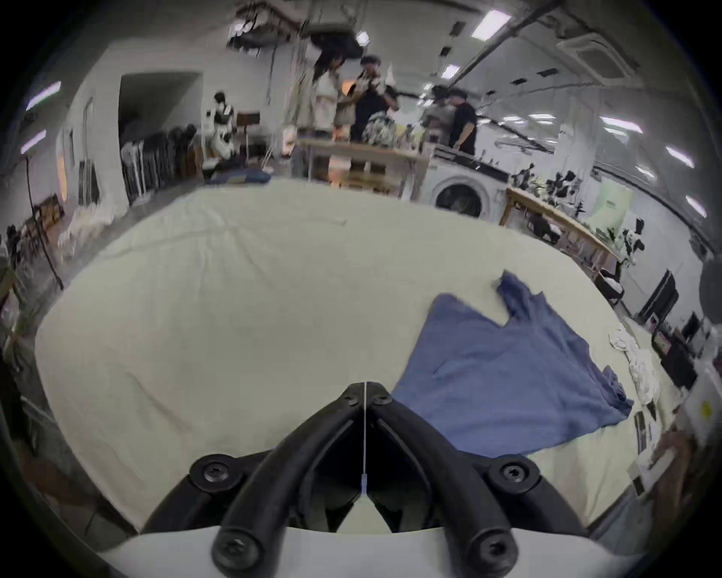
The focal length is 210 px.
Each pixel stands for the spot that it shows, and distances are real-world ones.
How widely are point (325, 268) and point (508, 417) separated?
1.327 feet

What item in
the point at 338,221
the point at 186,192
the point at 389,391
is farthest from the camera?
the point at 186,192

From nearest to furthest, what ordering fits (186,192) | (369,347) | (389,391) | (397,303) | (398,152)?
(389,391), (369,347), (397,303), (398,152), (186,192)

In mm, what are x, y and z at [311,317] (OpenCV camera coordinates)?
(-73, 42, 312)

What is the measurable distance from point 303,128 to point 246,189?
1224 millimetres

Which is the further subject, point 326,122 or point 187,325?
point 326,122

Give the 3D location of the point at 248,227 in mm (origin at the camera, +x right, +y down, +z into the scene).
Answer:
(-279, -155, 471)

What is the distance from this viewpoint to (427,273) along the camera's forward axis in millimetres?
451

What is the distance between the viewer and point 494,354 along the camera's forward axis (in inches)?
12.19

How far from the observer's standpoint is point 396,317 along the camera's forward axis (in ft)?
1.120

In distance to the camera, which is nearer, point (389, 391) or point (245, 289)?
point (389, 391)

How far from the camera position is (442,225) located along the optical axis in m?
0.704

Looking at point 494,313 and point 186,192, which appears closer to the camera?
point 494,313

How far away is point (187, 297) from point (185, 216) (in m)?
0.385

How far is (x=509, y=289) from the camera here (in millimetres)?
418

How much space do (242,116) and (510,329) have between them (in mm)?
5684

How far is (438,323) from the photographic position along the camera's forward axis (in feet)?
1.124

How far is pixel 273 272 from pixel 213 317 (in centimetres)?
13.4

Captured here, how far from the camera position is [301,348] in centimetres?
27.1

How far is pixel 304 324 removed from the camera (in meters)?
0.300

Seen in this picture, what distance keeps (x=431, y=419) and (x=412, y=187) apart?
5.075 feet

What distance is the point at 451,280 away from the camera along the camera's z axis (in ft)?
1.458

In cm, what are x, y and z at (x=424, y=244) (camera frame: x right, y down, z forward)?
(17.1, -12.3, 55.4)
